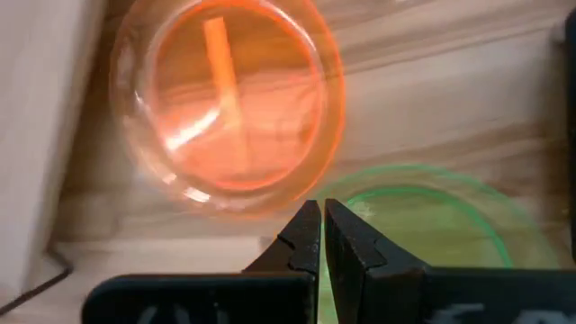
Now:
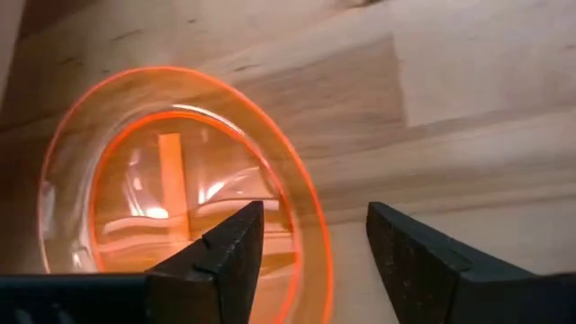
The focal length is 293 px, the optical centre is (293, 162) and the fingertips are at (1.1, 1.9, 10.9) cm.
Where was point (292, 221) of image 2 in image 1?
[320, 76]
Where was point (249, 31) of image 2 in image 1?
out of view
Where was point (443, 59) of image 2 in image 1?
out of view
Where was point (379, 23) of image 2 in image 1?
out of view
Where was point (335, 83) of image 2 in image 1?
out of view
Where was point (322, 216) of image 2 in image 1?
[341, 70]
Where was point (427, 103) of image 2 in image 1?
out of view
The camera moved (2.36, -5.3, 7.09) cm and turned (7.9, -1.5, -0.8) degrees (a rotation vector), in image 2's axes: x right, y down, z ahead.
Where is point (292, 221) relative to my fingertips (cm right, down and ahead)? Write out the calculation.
Match in image 1: (320, 76)
Lens distortion: small
With the camera's turn undone = (320, 76) rotated by (-7.9, 1.5, 0.8) degrees = (328, 119)
Parallax in y = 119 - 221 = -102 px
Pixels from centre = 119 - 162 = -43 px
Depth = (focal length * move down - pixels from centre * move ahead) / parallax = (293 * (-5.3) - (-43) * 7.09) / (-102) = (-1552.9 - (-304.87)) / (-102) = -1248.03 / (-102) = 12.2 cm
Right of the camera = (x - centre x) * depth / focal length = (292 - 293) * 12.2 / 293 = 0.0 cm
Down from the camera = (y - centre y) * depth / focal length = (221 - 162) * 12.2 / 293 = 2.5 cm
From the fingertips = (right, down, depth) - fingertips = (0.0, 2.5, 12.2) - (1.1, 1.9, 10.9) = (-1.1, 0.6, 1.3) cm
Between the fingers? maybe
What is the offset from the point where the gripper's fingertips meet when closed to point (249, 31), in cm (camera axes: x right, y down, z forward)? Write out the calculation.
Match in image 1: out of view, so can't triangulate
Estimated depth: about 11.7 cm
Right of the camera = (x - centre x) * depth / focal length = (249 - 293) * 11.7 / 293 = -1.8 cm
Down from the camera = (y - centre y) * depth / focal length = (31 - 162) * 11.7 / 293 = -5.2 cm
From the fingertips = (right, down, depth) - fingertips = (-1.8, -5.2, 11.7) - (1.1, 1.9, 10.9) = (-2.9, -7.1, 0.8) cm
Between the fingers? no
